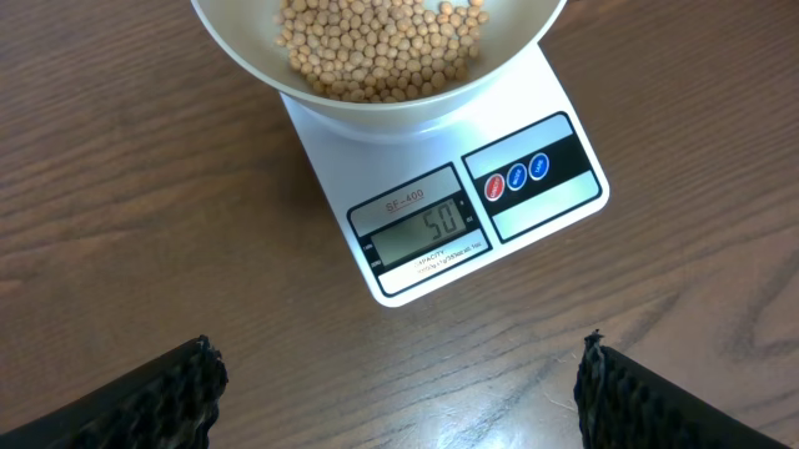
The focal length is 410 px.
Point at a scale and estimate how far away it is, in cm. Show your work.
Pixel: (451, 188)
Edges: (331, 205), (566, 98)
Apparent size = √((566 − 331)² + (205 − 98)²) = 258 px
True size ≈ 15.0 cm
Depth = focal length × true size ÷ apparent size = 410 × 15.0 ÷ 258 = 23.8 cm
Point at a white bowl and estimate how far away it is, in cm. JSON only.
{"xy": [237, 19], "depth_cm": 19.2}
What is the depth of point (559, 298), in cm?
24.3
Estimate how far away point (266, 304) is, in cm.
24.6
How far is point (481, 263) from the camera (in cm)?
23.2
